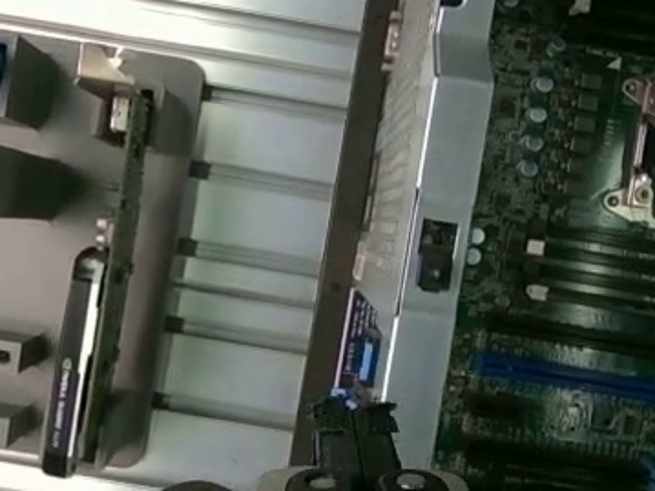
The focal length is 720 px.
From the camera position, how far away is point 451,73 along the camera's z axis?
198 mm

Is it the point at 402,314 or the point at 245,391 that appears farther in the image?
the point at 245,391

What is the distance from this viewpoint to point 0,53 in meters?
0.315

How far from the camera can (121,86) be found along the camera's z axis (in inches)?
10.07

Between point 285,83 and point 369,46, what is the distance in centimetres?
4.8

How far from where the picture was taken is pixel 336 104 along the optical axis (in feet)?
1.201

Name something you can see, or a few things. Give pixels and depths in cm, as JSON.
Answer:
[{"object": "gpu", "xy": [97, 318], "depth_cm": 28.4}]

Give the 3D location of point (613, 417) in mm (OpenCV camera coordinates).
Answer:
(140, 83, 355)

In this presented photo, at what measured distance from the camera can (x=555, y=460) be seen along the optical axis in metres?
0.356

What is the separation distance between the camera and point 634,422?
1.164 feet

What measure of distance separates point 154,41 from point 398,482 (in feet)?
0.993

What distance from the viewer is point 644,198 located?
1.138 ft

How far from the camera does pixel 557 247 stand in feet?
1.147

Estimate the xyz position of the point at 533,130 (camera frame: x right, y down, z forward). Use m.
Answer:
(0.100, -0.056, 0.348)

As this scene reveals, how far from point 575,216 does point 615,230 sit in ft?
0.068

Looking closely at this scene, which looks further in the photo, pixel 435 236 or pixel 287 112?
pixel 287 112

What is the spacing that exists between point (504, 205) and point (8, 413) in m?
0.259
